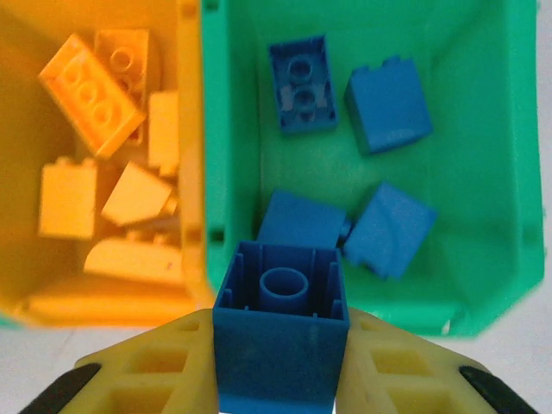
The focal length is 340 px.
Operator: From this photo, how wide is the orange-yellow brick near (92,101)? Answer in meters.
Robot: 0.032 m.
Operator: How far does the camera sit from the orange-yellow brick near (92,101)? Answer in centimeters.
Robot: 17.8 cm.
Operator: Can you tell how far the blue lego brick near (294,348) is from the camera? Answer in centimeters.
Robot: 7.8 cm.
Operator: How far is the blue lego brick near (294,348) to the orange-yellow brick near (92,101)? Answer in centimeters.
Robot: 16.8 cm.
